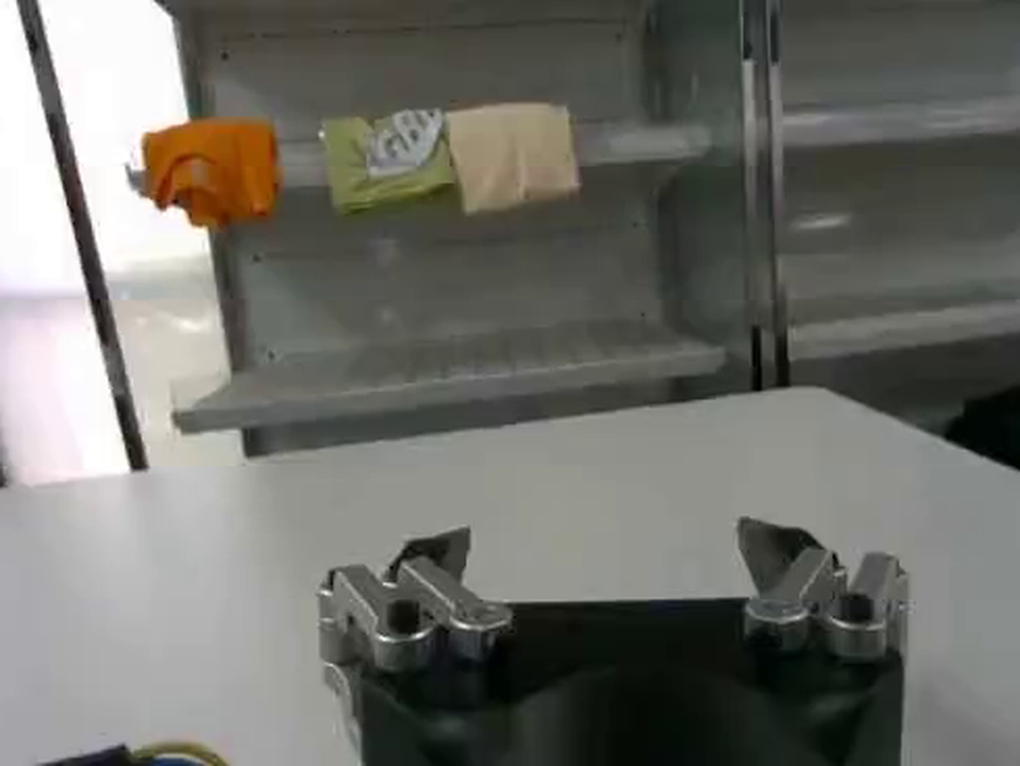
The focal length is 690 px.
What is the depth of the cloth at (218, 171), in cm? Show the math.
Actual size ≈ 18.9 cm
Edge pixels: (146, 175), (277, 169)
Apparent size = √((277 − 146)² + (175 − 169)²) = 131 px
Distance from the camera = focal length × actual size ÷ apparent size = 690 × 18.9 ÷ 131 = 99.5 cm
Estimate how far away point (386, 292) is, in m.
1.453
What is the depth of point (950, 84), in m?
1.555
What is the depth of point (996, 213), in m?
1.612
